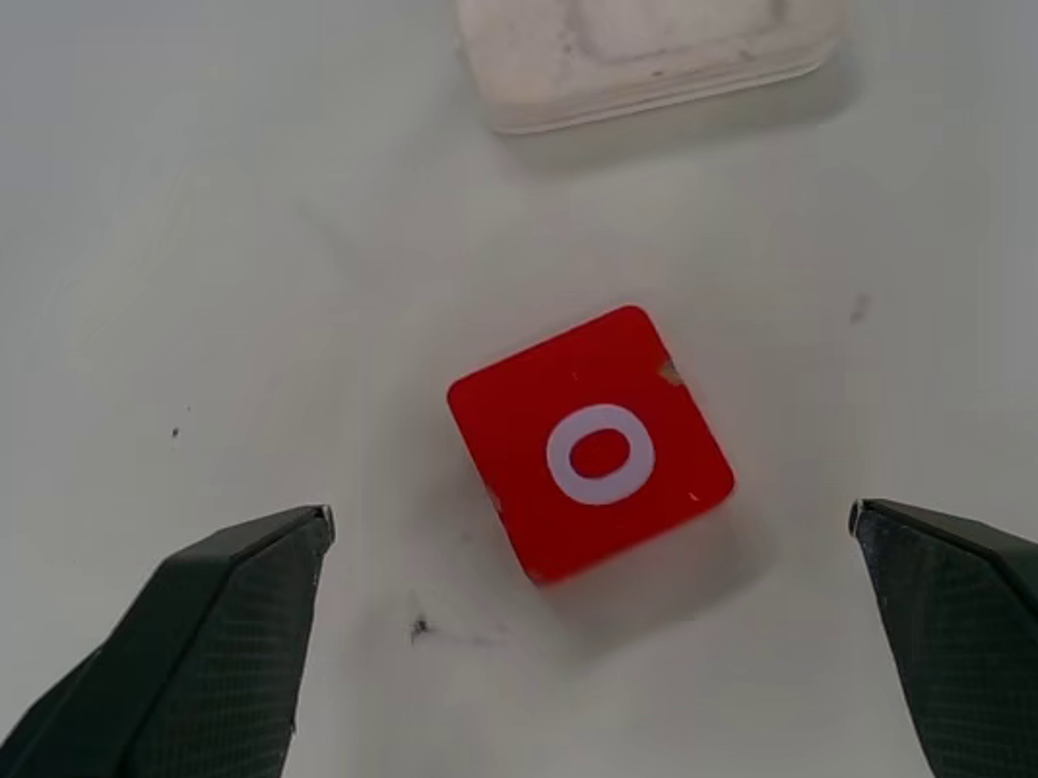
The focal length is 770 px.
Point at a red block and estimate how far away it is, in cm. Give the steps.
Position in the image: (594, 451)
Endpoints: (488, 489), (690, 397)
Apparent size = √((690 − 488)² + (489 − 397)²) = 222 px
Actual size ≈ 3.2 cm
Distance = focal length × actual size / apparent size = 770 × 3.2 / 222 = 11.1 cm
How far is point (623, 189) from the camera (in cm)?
13.8
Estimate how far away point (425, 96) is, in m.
0.143
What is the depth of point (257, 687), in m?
0.079
